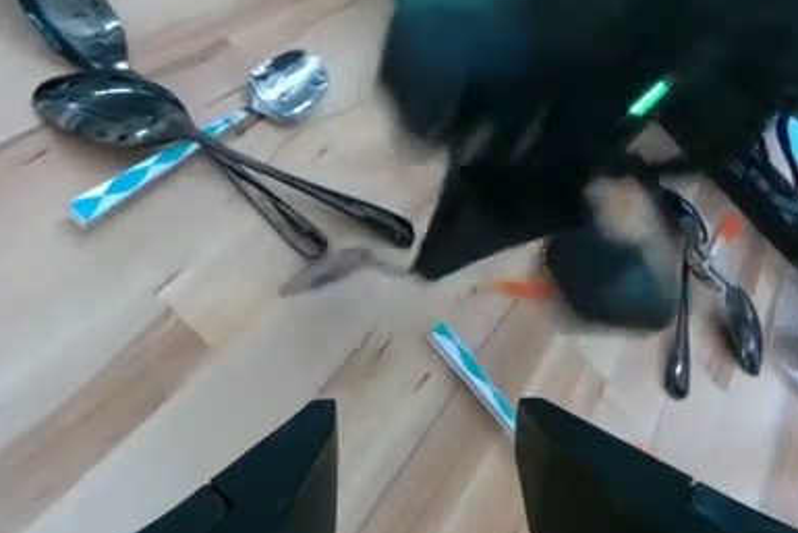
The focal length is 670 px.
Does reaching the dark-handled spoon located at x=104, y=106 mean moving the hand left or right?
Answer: left
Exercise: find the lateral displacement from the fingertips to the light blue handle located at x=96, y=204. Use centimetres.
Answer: 12.7 left
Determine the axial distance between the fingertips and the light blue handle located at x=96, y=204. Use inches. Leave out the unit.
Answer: 7.4
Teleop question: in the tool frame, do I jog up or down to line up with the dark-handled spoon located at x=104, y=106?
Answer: up
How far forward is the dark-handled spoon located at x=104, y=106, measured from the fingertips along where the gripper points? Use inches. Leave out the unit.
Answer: 9.0
